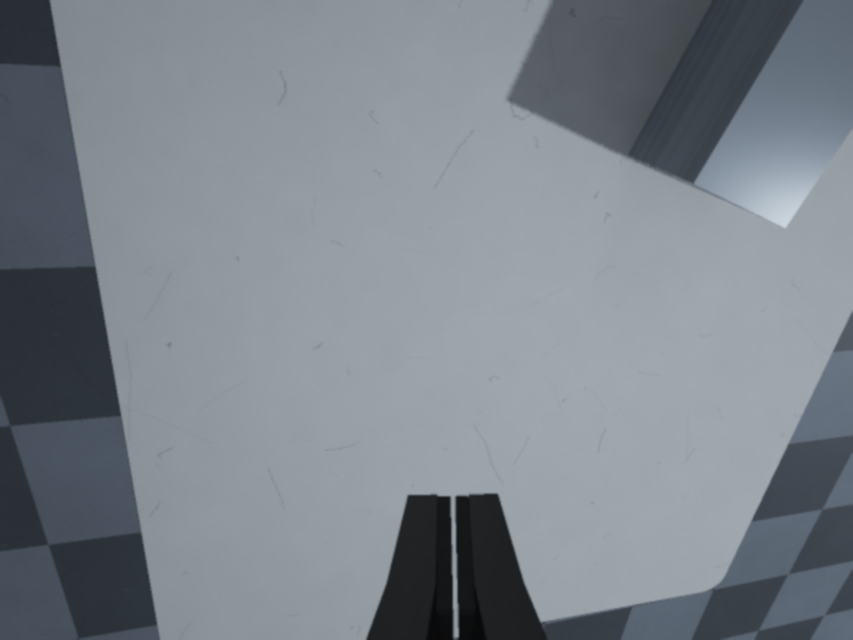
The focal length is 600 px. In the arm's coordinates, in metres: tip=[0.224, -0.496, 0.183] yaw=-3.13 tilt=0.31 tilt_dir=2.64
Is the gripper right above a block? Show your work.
Block: at (756, 103)
Spot straight below the gripper: (362, 286)
Error right in the image ≈ 0.107 m
Error up in the image ≈ 0.055 m
Image right, in the arm's axes = (cos(yaw), sin(yaw)) = (cos(-3.13), sin(-3.13)) = (-1.000, -0.012)
Image up, in the arm's axes = (-sin(yaw), cos(yaw)) = (0.012, -1.000)
Move = error right × image right + error up × image up = 0.107 × (-1.000, -0.012) + 0.055 × (0.012, -1.000) = (-0.106, -0.056) m
Goal = tip + move = (0.224, -0.496) + (-0.106, -0.056) = (0.118, -0.552) m
Length of the move = √((-0.106)² + (-0.056)²) = 0.120 m
Lined up (within 0.02 m)? 0.120 ≥ 0.02, so no
